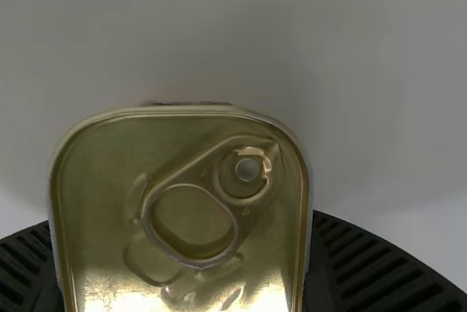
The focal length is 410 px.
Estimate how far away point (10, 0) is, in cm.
11.9
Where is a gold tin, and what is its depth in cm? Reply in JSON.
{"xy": [181, 207], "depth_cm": 8.4}
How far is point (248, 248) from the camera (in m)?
0.087
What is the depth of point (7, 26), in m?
0.121
